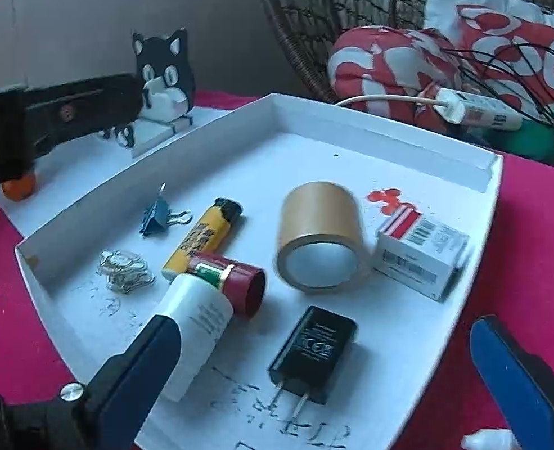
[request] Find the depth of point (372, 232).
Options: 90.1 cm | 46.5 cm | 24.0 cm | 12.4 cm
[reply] 24.0 cm
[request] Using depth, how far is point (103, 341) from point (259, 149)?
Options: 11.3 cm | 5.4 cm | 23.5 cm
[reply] 23.5 cm
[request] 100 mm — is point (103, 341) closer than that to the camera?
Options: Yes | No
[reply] No
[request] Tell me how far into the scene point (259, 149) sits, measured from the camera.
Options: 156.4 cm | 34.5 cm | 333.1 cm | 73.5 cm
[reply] 34.5 cm
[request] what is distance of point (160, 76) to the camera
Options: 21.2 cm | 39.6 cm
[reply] 39.6 cm
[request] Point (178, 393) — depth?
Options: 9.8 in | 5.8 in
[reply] 5.8 in
